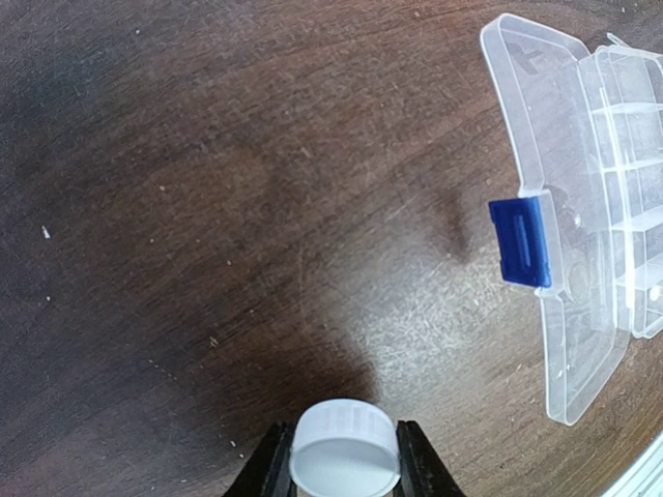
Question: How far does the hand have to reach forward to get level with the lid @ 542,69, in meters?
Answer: approximately 0.064 meters

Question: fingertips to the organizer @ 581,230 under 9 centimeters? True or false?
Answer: false

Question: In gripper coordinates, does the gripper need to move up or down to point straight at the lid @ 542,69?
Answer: up

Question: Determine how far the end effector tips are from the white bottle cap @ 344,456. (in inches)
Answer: approximately 0.8 inches

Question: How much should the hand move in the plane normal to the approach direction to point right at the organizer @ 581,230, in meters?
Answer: 0.094 meters to the right, 0.049 meters up

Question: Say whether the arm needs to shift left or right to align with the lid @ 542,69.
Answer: right

